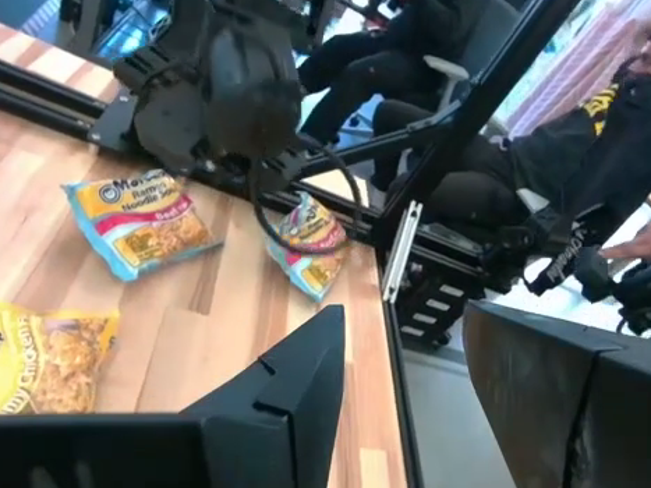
what depth is pixel [393, 211] at

About 699 millimetres

Is pixel [399, 34] out past 1000 millimetres from the camera?

Yes

Find which of pixel [570, 466] and pixel [413, 81] lies farther from the camera.

Pixel [413, 81]

How far does pixel [134, 16] lie from the point of view of this shot?

About 2139 millimetres

Is pixel [416, 141] nearer than 1000 millimetres to the camera or not?

Yes

How far off is pixel [29, 331] from whoever took this picture?

About 365 millimetres

